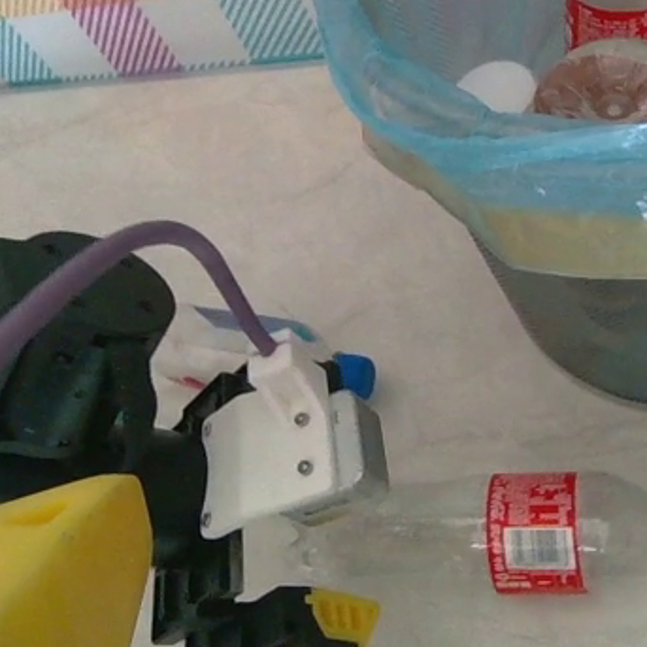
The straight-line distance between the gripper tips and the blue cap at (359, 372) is 384 millimeters.
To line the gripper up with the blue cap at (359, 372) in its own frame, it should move 28 millimeters to the left and 216 millimeters down.
